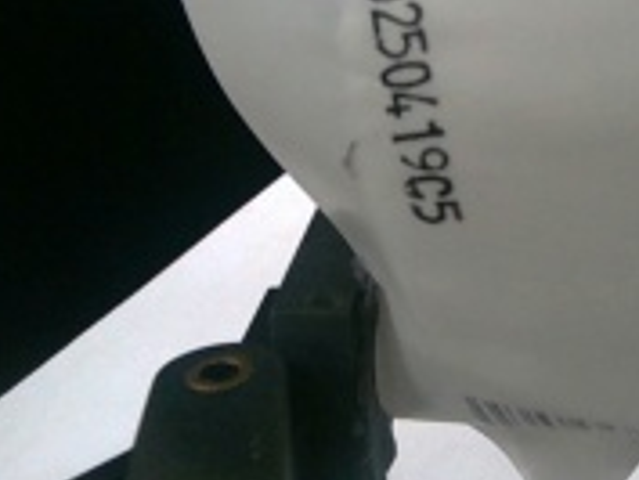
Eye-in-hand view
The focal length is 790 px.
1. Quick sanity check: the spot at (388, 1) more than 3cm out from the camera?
Yep.
